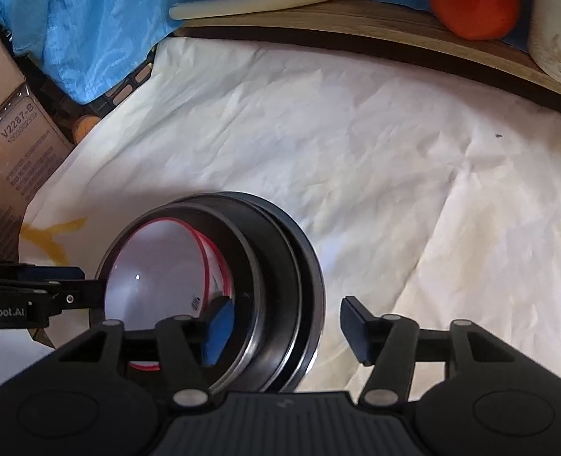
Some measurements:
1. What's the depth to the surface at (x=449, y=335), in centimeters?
~8.2 cm
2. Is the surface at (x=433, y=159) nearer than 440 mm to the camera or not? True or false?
True
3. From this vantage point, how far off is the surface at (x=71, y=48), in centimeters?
~26.5 cm
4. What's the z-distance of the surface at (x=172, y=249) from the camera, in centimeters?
~16.4 cm
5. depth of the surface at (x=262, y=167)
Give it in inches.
~10.5 in
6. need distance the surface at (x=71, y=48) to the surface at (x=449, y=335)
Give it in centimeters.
~40.6 cm
